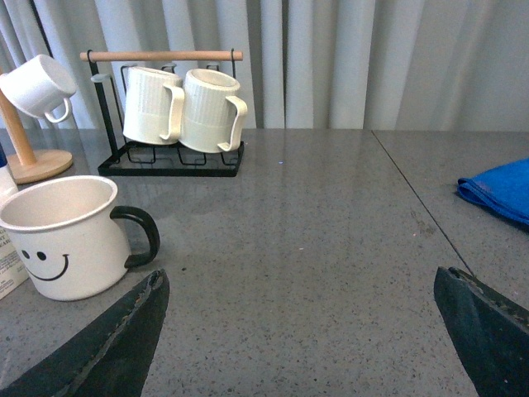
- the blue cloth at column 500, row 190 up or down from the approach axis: Down.
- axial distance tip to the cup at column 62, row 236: 12.4 centimetres.
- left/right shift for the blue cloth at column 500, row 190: Right 28.6 centimetres.
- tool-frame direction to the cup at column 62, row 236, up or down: Down.
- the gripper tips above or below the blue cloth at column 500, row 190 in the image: Below.
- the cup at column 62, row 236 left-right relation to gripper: Left.
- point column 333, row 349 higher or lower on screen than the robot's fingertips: Lower.
